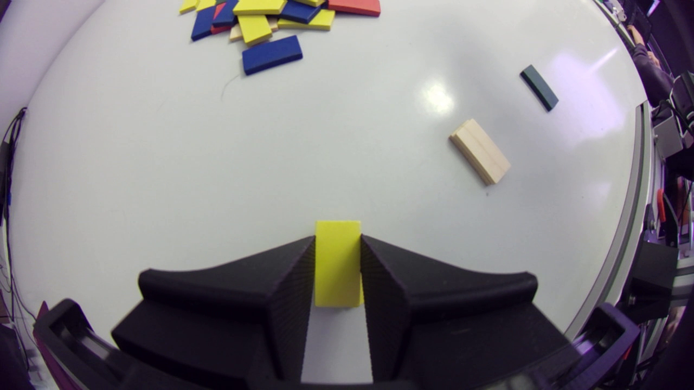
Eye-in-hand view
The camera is 13cm above the table.
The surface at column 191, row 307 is 8cm above the table.
